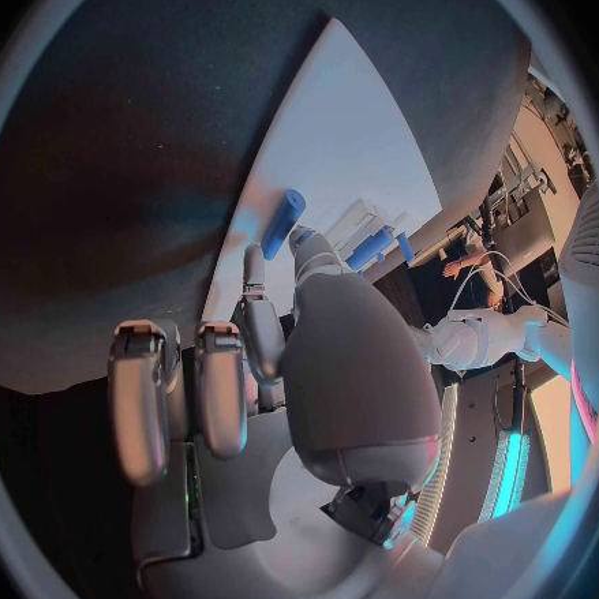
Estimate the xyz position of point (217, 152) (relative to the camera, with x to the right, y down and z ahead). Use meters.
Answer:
(-0.038, -0.056, 0.071)

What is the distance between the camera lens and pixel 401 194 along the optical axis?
0.176m

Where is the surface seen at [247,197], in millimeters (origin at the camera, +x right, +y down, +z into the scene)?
(-30, -48, 98)

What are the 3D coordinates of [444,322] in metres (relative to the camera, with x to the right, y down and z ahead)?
(0.327, 0.040, 0.341)

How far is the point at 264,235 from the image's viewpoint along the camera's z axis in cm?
13.7

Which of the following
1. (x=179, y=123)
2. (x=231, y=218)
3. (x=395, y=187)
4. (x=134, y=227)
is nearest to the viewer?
(x=179, y=123)

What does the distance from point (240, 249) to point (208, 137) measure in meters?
0.079

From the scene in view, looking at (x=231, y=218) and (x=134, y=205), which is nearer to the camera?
(x=134, y=205)

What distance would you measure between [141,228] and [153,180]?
29mm

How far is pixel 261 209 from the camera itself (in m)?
0.113

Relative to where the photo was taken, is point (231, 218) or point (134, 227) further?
point (231, 218)

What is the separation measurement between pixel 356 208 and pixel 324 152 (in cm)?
7.6

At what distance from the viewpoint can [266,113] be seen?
0.218 feet

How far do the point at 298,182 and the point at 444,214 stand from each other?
0.436m

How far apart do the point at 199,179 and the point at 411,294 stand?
278.8 cm

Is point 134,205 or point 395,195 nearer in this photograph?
point 134,205

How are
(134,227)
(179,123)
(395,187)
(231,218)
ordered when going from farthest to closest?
(395,187)
(231,218)
(134,227)
(179,123)

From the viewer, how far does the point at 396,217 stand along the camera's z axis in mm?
226

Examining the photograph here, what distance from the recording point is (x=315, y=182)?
0.373ft

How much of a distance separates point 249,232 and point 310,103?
8.0 centimetres

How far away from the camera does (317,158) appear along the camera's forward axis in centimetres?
9.7

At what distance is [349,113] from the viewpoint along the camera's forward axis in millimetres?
77

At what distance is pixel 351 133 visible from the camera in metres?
0.089
